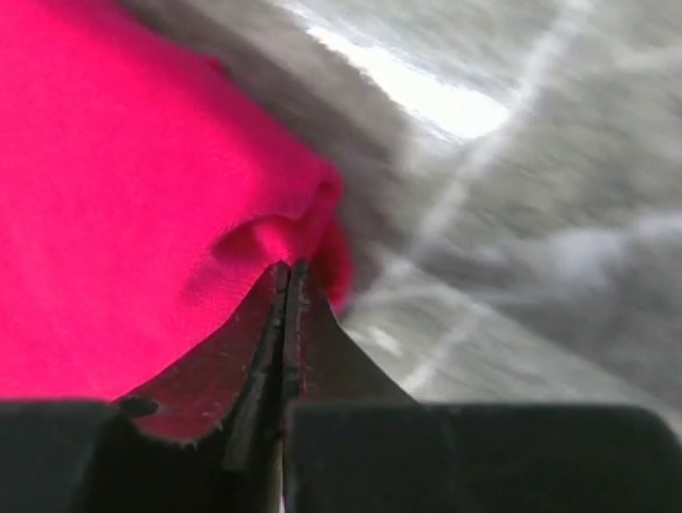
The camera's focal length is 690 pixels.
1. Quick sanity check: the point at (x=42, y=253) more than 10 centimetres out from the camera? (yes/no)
Yes.
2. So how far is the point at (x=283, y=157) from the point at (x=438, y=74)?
Approx. 3.8 centimetres.
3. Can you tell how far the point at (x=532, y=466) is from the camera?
Approx. 3.3 centimetres.
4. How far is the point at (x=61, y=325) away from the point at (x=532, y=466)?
Approx. 20.7 centimetres.
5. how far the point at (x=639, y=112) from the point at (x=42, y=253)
Approx. 16.7 centimetres.
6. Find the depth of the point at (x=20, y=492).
Approx. 3.2 centimetres.
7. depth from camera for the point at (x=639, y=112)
Approx. 11.9 centimetres.
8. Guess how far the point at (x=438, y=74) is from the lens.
Approx. 13.6 centimetres.
